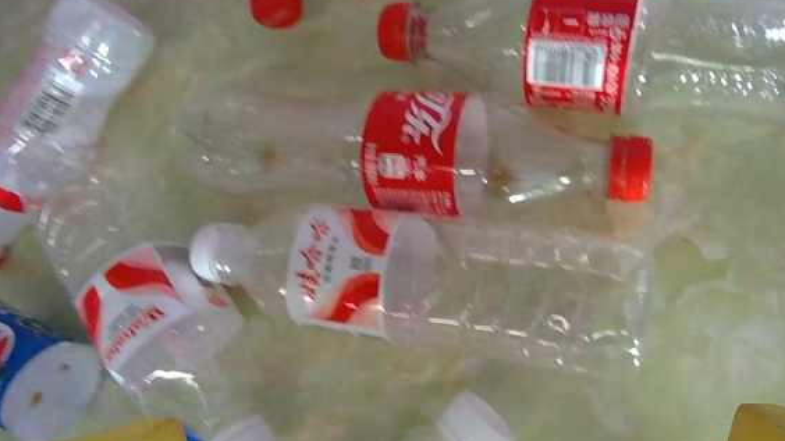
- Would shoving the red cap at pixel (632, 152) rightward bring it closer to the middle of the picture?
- No.
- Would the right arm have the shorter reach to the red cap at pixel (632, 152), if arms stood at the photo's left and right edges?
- Yes.
